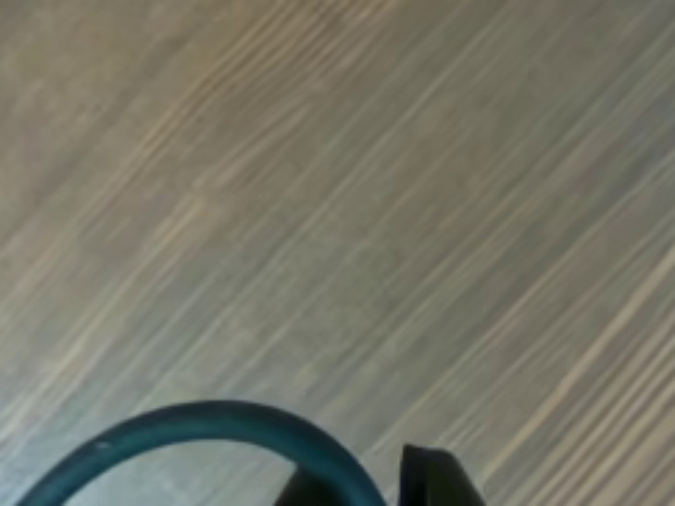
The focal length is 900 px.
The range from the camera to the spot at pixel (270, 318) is 30.0 cm.
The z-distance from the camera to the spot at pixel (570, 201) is 28.6 cm.
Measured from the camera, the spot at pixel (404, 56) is 29.5 cm away.
